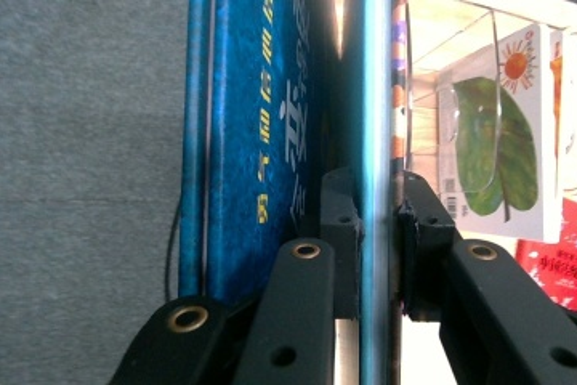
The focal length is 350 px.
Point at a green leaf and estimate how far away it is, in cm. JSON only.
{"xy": [496, 156], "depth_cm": 31.6}
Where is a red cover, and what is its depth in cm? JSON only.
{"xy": [569, 265], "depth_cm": 45.7}
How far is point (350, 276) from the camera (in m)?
0.08
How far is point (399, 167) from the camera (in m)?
0.10
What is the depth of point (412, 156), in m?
0.39
